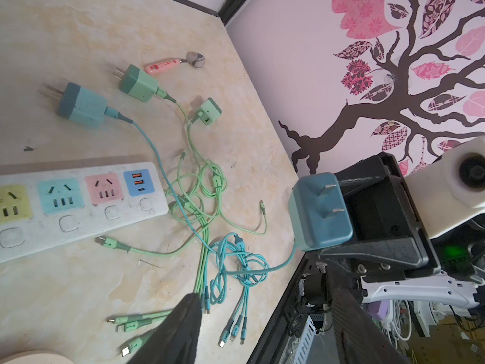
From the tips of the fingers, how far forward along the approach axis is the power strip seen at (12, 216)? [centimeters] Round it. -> Approximately 11 cm.
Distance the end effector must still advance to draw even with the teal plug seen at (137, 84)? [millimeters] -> Approximately 323 mm.
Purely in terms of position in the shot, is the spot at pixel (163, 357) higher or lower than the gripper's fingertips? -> Lower.
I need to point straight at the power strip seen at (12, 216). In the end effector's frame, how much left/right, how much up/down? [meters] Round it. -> 0.24 m to the left, 0.04 m down.
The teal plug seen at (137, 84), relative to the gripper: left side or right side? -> Left.
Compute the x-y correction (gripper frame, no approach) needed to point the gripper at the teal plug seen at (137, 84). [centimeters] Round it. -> 21 cm to the left, 6 cm up.
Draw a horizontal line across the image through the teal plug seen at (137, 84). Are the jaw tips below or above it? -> Below.
